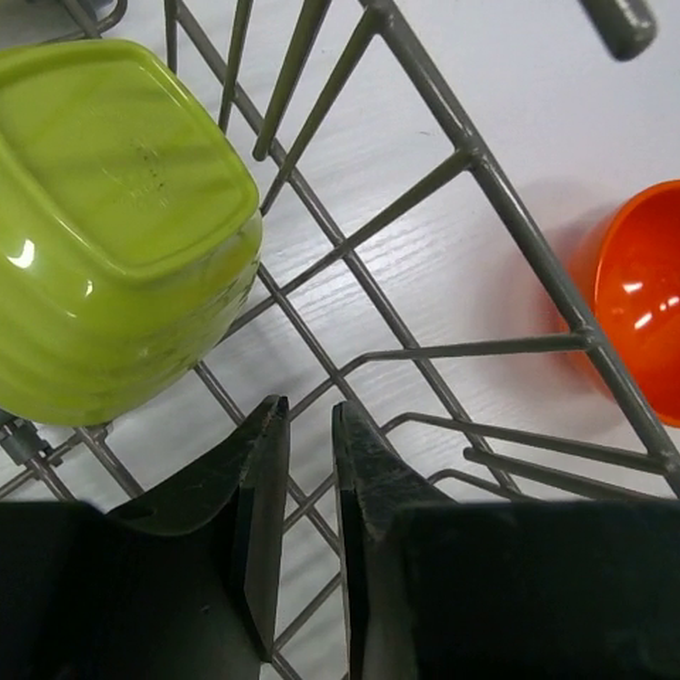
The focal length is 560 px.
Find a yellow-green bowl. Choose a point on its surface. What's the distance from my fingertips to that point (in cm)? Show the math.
Where the fingertips would meet: at (312, 408), depth: about 14.9 cm
Yellow-green bowl: at (60, 214), depth: about 11.7 cm
Ahead = object depth - fingertip depth = 11.7 - 14.9 = -3.2 cm
Right of the fingertips: about -5.2 cm
Down from the fingertips: about -4.4 cm
Total distance = sqrt(ahead^2 + right^2 + down^2) = sqrt((-3.2)^2 + (-5.2)^2 + (-4.4)^2) = 7.5 cm
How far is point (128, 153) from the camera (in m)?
0.131
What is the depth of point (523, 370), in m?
0.284
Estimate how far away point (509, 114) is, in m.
0.285
